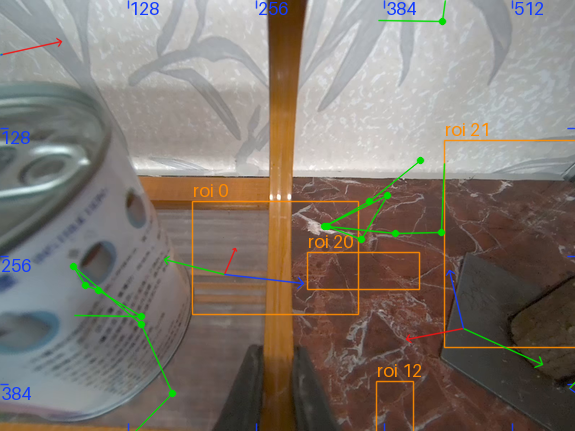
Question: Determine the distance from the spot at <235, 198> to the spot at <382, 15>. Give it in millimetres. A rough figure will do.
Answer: 303

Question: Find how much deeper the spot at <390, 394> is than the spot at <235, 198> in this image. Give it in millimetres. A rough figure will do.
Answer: 75

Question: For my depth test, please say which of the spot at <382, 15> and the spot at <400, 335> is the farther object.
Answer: spot at <382, 15>

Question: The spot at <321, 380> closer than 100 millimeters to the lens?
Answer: nope

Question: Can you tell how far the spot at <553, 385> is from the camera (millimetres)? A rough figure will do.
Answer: 239

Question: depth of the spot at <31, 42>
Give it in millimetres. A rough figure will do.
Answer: 298

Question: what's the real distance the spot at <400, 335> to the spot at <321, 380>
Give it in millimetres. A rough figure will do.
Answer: 96

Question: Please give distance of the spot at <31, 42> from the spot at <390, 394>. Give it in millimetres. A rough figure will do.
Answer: 566

